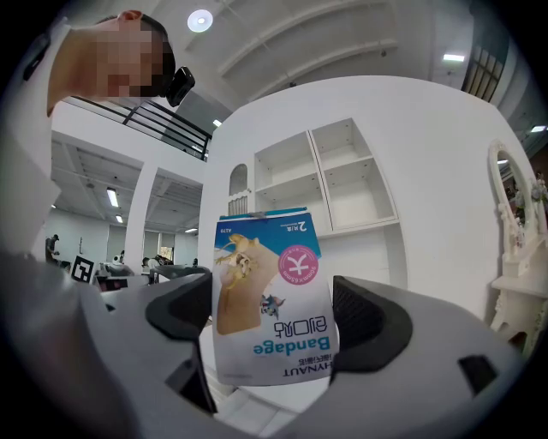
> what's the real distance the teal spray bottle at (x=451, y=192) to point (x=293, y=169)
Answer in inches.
no teal spray bottle in this image
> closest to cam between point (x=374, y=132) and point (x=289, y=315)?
point (x=289, y=315)
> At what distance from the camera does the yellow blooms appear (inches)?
yellow blooms not found
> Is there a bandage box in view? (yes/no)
yes
